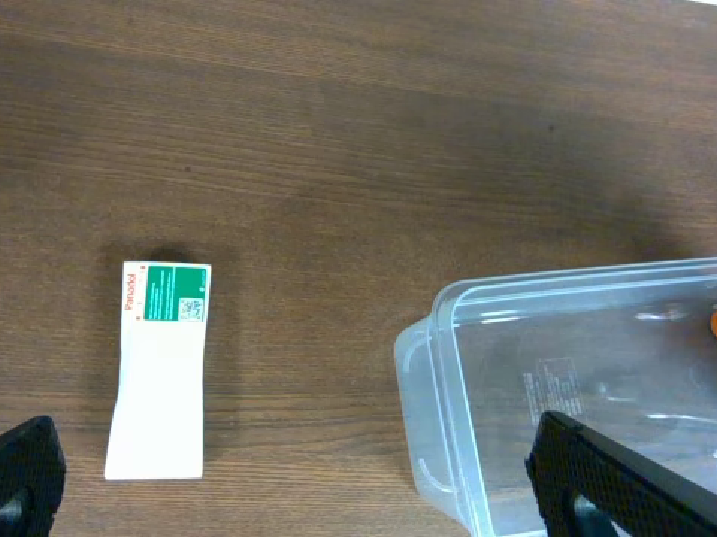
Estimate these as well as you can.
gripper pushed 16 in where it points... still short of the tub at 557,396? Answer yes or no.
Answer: No.
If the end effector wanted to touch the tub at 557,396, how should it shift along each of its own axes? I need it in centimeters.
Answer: Right: 17.8 cm, down: 15.4 cm, forward: 19.1 cm.
